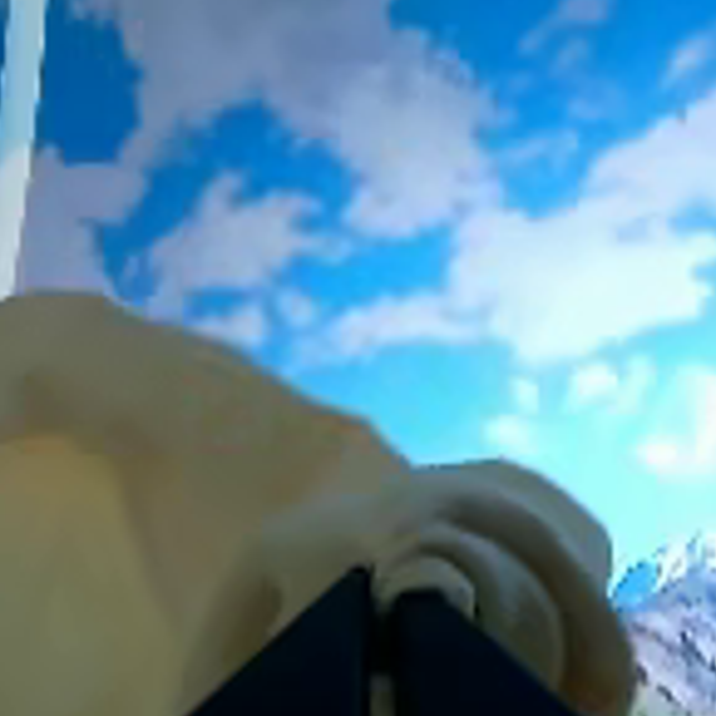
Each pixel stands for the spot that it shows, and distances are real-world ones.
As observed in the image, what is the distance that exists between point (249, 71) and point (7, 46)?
194mm

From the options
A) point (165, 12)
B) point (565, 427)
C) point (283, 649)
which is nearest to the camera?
point (283, 649)

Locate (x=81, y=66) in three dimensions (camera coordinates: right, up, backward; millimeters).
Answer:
(-160, 168, -666)

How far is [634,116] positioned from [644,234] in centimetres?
5.5

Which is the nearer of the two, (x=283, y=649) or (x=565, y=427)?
(x=283, y=649)

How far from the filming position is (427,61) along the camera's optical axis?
0.546 m

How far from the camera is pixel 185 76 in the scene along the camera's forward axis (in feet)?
2.040

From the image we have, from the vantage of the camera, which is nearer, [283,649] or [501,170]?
[283,649]

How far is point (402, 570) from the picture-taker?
14.8cm

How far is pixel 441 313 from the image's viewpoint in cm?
49.7

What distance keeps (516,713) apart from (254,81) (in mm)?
519

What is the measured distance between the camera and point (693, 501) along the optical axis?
41.9 centimetres

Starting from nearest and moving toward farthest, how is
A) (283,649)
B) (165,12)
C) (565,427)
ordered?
(283,649)
(565,427)
(165,12)

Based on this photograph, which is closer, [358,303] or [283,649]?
[283,649]

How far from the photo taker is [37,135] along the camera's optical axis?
66.6 centimetres

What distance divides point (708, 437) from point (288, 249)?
0.728 feet

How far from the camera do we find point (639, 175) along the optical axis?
1.556 ft

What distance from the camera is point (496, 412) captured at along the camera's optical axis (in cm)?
46.8

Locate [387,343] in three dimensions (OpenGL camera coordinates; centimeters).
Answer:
(1.3, 0.6, -50.5)

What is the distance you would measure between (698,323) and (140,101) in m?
0.341

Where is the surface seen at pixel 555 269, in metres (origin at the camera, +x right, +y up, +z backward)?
(0.083, 0.037, -0.478)

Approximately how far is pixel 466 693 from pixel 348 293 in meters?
0.410

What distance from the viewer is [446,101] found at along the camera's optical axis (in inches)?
20.99
